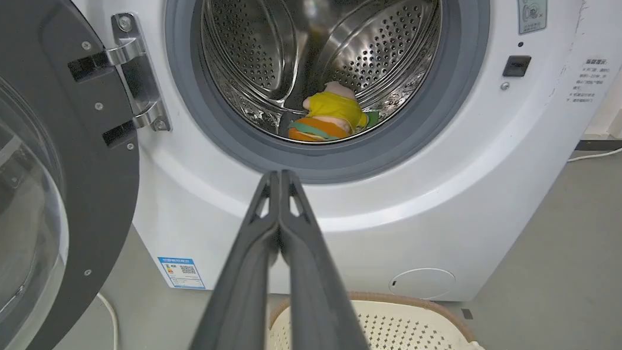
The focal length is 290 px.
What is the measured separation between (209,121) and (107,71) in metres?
0.123

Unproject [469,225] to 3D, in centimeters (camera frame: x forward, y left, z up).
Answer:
(43.9, -23.0, -7.3)

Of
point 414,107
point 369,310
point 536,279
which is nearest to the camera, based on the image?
point 414,107

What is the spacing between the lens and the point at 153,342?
1.790ft

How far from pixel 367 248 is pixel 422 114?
23.3 cm

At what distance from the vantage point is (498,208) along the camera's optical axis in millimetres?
415

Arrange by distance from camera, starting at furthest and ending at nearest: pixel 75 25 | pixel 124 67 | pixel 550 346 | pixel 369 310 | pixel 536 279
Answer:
pixel 536 279, pixel 550 346, pixel 369 310, pixel 124 67, pixel 75 25

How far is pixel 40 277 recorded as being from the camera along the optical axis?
0.753ft

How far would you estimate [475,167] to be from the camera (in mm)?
383

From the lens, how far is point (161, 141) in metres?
0.376

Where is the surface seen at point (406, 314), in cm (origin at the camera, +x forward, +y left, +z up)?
(47.1, -14.9, -22.1)

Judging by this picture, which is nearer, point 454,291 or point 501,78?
point 501,78

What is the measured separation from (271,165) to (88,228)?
229mm

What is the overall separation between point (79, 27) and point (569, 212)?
42.67 inches

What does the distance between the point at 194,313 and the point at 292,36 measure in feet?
2.021

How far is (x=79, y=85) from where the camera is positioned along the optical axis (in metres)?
0.244

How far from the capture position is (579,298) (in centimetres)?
62.1

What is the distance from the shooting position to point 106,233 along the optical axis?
31.9cm

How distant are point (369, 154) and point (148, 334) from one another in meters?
0.559

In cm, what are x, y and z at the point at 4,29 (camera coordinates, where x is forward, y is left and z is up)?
(18.6, 23.6, 11.2)

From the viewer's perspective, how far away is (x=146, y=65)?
30.7cm

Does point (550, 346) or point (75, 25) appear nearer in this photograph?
point (75, 25)

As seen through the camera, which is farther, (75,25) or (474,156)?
(474,156)
